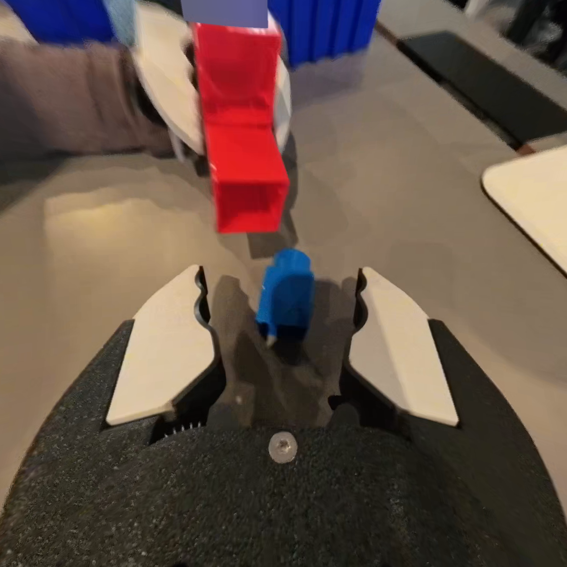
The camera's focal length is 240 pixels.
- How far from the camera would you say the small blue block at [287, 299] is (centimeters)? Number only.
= 14.5
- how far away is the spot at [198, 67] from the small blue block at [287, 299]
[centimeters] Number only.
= 11.5
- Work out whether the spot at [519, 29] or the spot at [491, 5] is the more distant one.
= spot at [491, 5]
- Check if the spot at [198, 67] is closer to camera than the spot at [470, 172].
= yes
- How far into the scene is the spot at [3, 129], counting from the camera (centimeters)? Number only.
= 20.8
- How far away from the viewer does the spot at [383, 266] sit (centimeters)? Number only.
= 19.2
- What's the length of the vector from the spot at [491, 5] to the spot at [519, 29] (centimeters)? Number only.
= 165.0
